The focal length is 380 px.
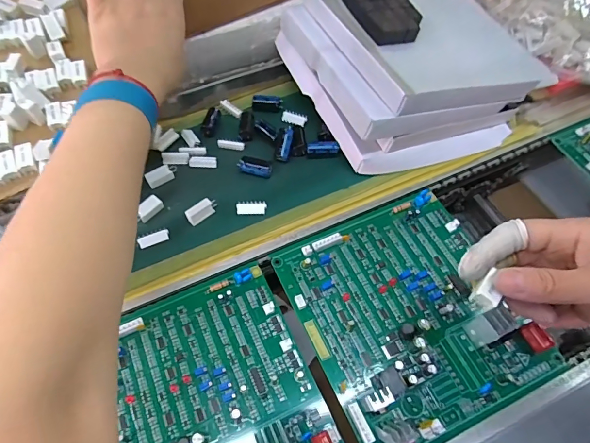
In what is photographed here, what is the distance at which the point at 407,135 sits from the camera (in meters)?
0.37

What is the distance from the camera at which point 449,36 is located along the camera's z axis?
439mm

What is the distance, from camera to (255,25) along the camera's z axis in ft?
1.43

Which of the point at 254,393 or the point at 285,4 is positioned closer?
the point at 254,393

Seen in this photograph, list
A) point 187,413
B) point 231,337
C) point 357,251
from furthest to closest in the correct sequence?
1. point 357,251
2. point 231,337
3. point 187,413

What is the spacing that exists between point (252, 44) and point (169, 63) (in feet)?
0.59

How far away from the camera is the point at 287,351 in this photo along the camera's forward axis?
31.1 cm

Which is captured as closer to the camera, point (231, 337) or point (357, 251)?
point (231, 337)

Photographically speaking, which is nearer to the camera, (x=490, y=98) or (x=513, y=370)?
(x=513, y=370)

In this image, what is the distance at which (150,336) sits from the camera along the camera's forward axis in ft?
1.02

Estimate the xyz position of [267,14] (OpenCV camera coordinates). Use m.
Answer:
(-0.032, -0.234, 0.434)

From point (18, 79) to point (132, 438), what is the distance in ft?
1.09

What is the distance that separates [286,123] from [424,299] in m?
0.23

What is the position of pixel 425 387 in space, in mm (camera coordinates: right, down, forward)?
(100, 128, 304)

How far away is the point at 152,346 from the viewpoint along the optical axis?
1.008 feet

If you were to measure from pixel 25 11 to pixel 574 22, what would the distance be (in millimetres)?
583

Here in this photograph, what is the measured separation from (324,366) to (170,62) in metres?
0.27

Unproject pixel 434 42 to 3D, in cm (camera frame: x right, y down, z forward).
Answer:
(14.9, -19.4, 42.7)

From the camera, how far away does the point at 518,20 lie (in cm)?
45.6

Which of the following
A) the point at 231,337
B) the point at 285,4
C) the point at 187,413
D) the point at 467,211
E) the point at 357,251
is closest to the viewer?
the point at 187,413

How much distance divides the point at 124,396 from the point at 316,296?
0.564 feet

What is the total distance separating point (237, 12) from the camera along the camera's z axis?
0.42 metres

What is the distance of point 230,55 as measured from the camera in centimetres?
45.3
